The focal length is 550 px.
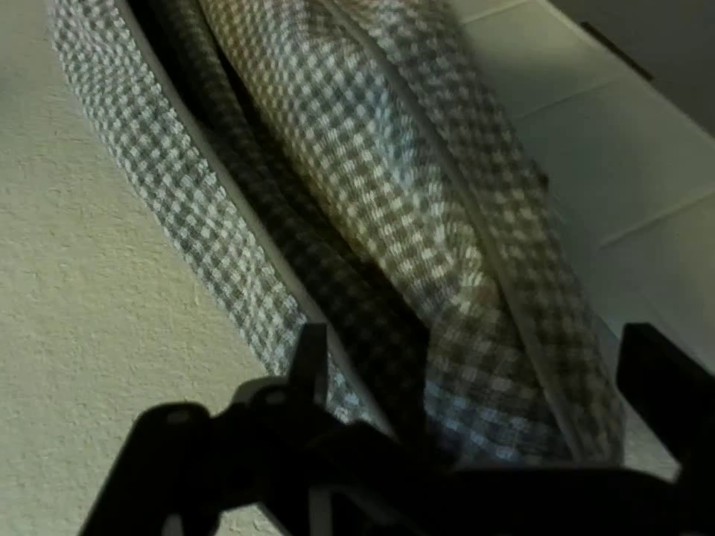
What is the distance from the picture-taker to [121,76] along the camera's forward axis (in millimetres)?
256

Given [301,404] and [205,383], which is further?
[205,383]

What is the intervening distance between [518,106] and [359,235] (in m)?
0.21

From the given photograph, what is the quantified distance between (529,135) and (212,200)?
0.23 metres

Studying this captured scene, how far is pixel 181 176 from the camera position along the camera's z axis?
227mm

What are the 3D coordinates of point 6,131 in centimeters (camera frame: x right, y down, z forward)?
(-26.2, -10.2, 41.8)

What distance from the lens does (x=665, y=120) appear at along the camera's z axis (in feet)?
1.14

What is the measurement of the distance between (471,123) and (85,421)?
0.814 feet

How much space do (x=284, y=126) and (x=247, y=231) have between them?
0.07 metres

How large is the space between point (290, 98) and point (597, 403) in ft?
0.58

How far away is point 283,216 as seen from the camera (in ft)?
0.77

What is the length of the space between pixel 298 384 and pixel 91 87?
0.21 metres

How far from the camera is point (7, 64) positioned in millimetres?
460

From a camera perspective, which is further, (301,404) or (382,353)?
(382,353)

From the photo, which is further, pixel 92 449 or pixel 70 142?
pixel 70 142

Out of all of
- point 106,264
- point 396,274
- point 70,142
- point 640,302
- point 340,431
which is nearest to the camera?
point 340,431

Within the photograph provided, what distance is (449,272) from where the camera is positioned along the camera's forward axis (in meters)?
0.18

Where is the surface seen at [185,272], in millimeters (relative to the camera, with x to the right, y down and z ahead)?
(-106, 3, 339)

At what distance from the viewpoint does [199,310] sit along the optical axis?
0.32 m

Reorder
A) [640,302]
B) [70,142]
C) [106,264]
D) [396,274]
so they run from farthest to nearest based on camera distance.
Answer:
[70,142] > [106,264] > [640,302] > [396,274]

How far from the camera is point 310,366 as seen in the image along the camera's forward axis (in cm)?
13.0

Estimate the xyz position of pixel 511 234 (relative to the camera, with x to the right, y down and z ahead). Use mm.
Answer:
(51, -11, 180)

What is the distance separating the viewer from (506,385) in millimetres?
160
